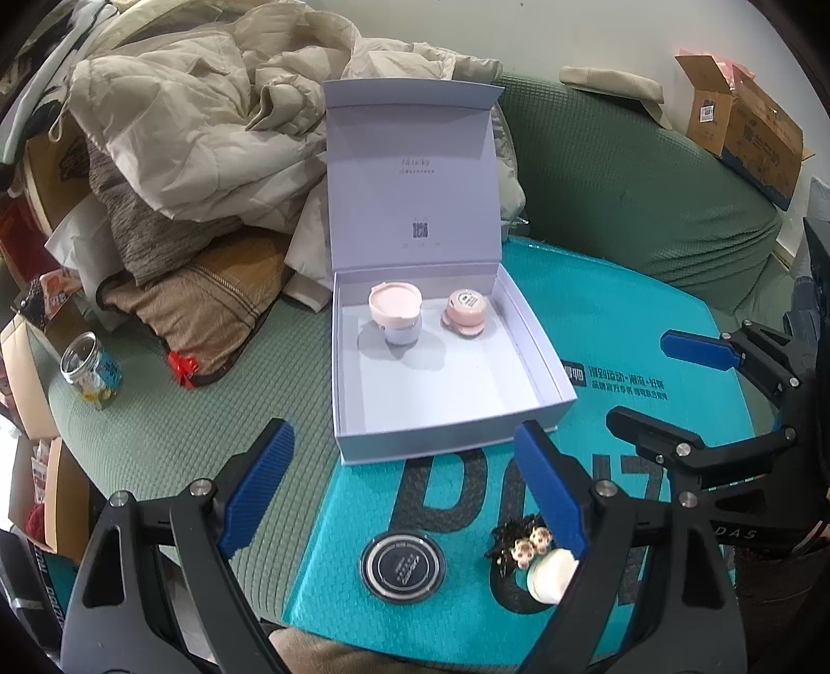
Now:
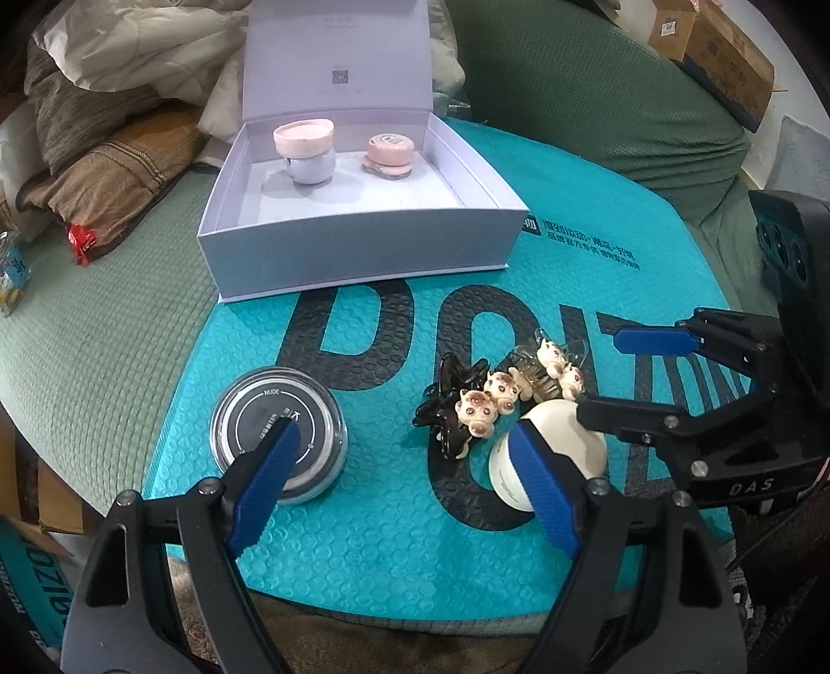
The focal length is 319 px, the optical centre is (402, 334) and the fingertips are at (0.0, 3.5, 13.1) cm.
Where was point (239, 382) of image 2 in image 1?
[377, 538]
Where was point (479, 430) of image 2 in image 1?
[523, 565]
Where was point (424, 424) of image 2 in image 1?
[491, 557]
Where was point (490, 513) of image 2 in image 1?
[524, 604]
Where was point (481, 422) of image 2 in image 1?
[525, 560]
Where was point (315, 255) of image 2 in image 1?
[421, 443]
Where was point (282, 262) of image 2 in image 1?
[395, 446]
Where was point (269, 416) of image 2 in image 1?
[400, 559]
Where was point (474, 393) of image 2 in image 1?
[523, 544]
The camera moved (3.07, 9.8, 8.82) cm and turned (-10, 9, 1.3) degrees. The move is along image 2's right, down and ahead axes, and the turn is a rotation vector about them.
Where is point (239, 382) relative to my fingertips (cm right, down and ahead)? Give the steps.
Match in image 1: (377, 538)
Lens distortion: too large to triangulate
Estimated depth ≈ 13.9 cm
Right of the camera ≈ -7.9 cm
Down from the camera ≈ 2.4 cm
Offset = (right, down, depth) - fingertips = (-7.9, 2.4, 13.9) - (0.0, 3.5, 13.1) = (-7.9, -1.1, 0.8) cm
Would the fingertips close on that exact spot? no
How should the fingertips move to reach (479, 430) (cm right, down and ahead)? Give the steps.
Match in image 1: (523, 565)
Lens distortion: too large to triangulate
Estimated depth ≈ 14.2 cm
Right of the camera ≈ 3.7 cm
Down from the camera ≈ 4.5 cm
Offset = (right, down, depth) - fingertips = (3.7, 4.5, 14.2) - (0.0, 3.5, 13.1) = (3.7, 1.0, 1.1) cm
Would the fingertips close on that exact spot? maybe
